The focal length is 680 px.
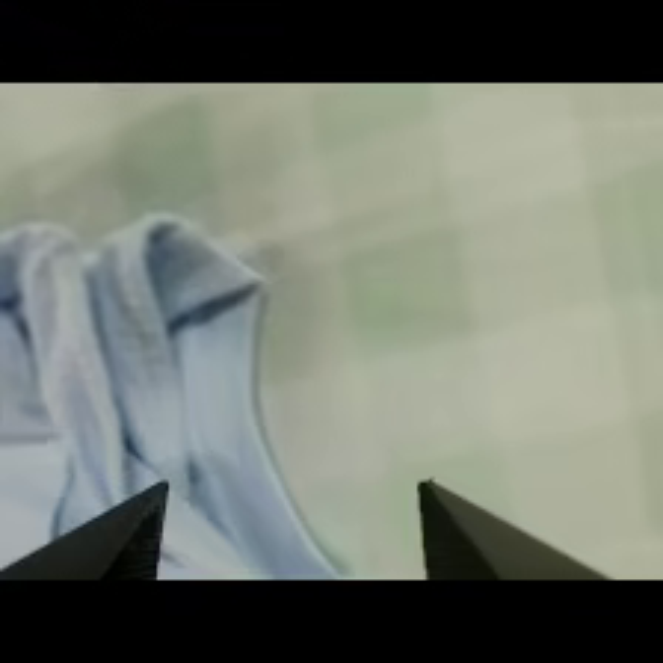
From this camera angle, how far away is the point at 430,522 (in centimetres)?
18.5

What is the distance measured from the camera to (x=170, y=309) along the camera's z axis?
0.906 ft

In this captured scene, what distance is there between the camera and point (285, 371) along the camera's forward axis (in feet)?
0.849

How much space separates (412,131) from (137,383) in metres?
0.146

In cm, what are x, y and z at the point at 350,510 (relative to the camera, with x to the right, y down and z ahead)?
(2.3, 5.3, 25.3)

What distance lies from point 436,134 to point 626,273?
0.079 metres

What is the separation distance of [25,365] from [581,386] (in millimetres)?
223

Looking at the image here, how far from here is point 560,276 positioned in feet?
0.738

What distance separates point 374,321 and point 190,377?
7.9 centimetres

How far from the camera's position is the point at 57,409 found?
0.290 meters

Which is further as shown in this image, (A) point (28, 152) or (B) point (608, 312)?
(A) point (28, 152)

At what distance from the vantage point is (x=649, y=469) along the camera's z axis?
0.716 feet

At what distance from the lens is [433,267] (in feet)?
0.785

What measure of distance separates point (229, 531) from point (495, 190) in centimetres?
16.2

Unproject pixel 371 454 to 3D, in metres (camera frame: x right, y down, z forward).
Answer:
(0.031, 0.032, 0.249)

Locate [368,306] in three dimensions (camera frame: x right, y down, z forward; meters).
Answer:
(0.029, -0.023, 0.248)

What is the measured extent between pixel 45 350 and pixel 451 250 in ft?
0.568

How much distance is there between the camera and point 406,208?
0.793ft

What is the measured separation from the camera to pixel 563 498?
0.228 m
